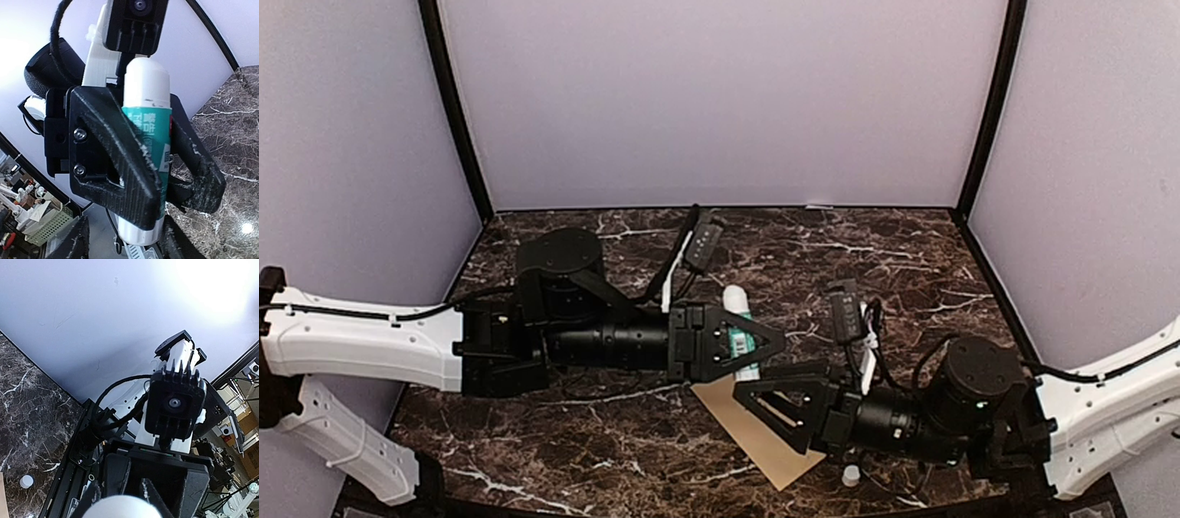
From where the picture was taken, pixel (33,304) is about 561 mm away.
Pixel (148,354) sits 632 mm from the camera.
Pixel (98,452) sits 542 mm from the camera.
The estimated distance from pixel (65,491) to pixel (33,304) is 613 mm.
Comparing pixel (208,307) and pixel (65,491), the more distant object is pixel (208,307).
The estimated depth of pixel (163,412) from the camera is 126 mm.
The depth of pixel (194,378) is 110 mm.
